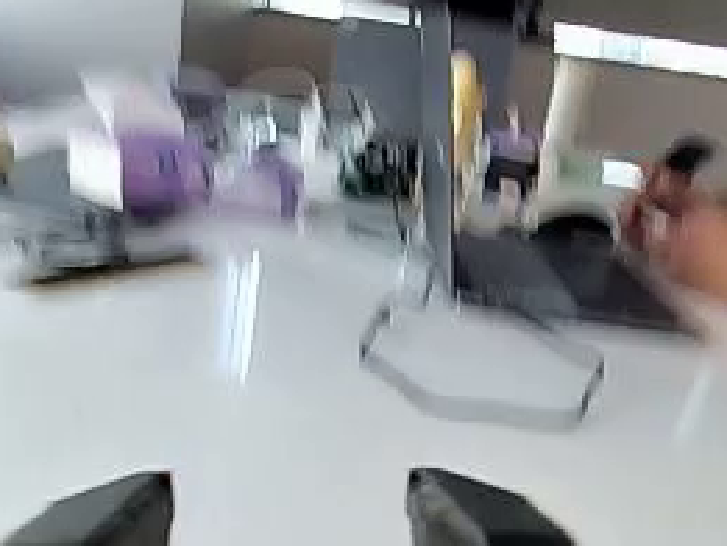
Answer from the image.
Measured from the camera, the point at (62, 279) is 0.704 m away.
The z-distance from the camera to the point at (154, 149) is 0.900 m.
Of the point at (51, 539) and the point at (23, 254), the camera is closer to the point at (51, 539).
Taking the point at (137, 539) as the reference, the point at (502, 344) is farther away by 0.641 m.
